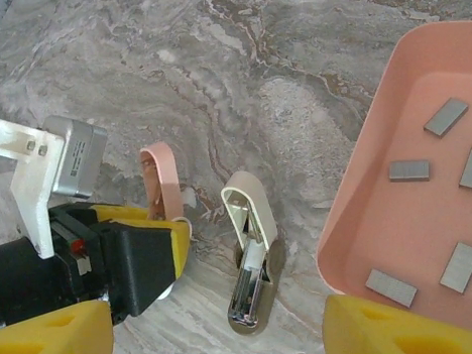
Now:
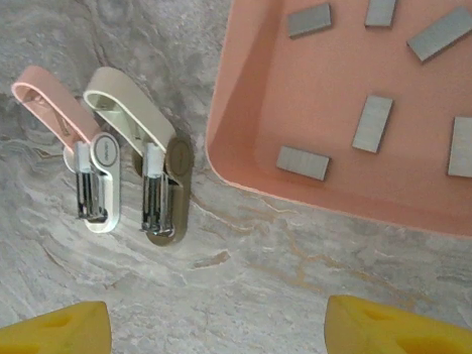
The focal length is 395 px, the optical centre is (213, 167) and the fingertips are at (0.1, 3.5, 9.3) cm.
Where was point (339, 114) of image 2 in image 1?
[429, 252]
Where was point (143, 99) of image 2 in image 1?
[266, 202]
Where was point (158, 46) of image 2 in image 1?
[268, 161]
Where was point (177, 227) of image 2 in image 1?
[260, 320]
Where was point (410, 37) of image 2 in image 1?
out of view
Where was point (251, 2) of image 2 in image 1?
[368, 147]
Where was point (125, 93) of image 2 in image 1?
[256, 195]
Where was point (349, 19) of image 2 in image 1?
[445, 177]
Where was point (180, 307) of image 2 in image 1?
out of view
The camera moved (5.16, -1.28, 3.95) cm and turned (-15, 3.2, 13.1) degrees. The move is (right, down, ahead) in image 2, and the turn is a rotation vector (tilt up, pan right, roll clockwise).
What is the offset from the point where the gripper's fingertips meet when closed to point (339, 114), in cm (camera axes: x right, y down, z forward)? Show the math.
In image 1: (429, 252)
Lens distortion: small
Without the rotation = (429, 252) rotated by (15, -3.2, -13.1) degrees = (402, 101)
Disparity in x = 402 - 339 = 63 px
Pixels from centre = 402 - 213 = 189 px
Depth = (focal length * move right - pixels from centre * move ahead) / disparity = (395 * 5.16 - 189 * 3.95) / 63 = (2038.2 - 746.55) / 63 = 1291.65 / 63 = 20.5 cm
Right of the camera = (x - centre x) * depth / focal length = (339 - 213) * 20.5 / 395 = 6.5 cm
Down from the camera = (y - centre y) * depth / focal length = (114 - 167) * 20.5 / 395 = -2.8 cm
From the fingertips = (right, down, depth) - fingertips = (6.5, -2.8, 20.5) - (0.1, 3.5, 9.3) = (6.4, -6.3, 11.2) cm
Between the fingers? no
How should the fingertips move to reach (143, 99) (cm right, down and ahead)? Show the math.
In image 1: (266, 202)
Lens distortion: small
Without the rotation = (266, 202) rotated by (15, -3.2, -13.1) degrees = (239, 88)
Disparity in x = 239 - 143 = 96 px
Pixels from centre = 239 - 213 = 26 px
Depth = (focal length * move right - pixels from centre * move ahead) / disparity = (395 * 5.16 - 26 * 3.95) / 96 = (2038.2 - 102.7) / 96 = 1935.5 / 96 = 20.2 cm
Right of the camera = (x - centre x) * depth / focal length = (143 - 213) * 20.2 / 395 = -3.6 cm
Down from the camera = (y - centre y) * depth / focal length = (99 - 167) * 20.2 / 395 = -3.5 cm
From the fingertips = (right, down, depth) - fingertips = (-3.6, -3.5, 20.2) - (0.1, 3.5, 9.3) = (-3.7, -7.0, 10.9) cm
Between the fingers? no
